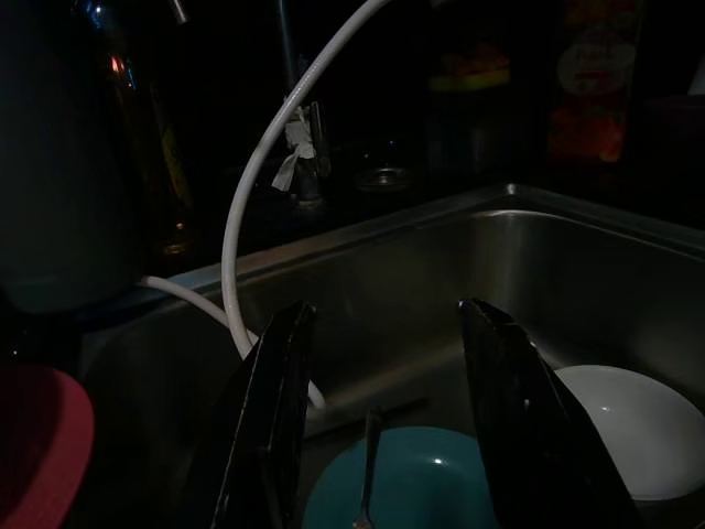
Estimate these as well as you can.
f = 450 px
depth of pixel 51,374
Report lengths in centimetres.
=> Close to 25.1 centimetres.
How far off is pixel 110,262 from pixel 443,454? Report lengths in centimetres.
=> roughly 35.9 centimetres
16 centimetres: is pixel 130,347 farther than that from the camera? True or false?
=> true
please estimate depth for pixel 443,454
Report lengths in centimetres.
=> About 44.5 centimetres.
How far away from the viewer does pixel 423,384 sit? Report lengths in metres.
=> The depth is 0.541 metres.
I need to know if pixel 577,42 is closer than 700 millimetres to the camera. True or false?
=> true
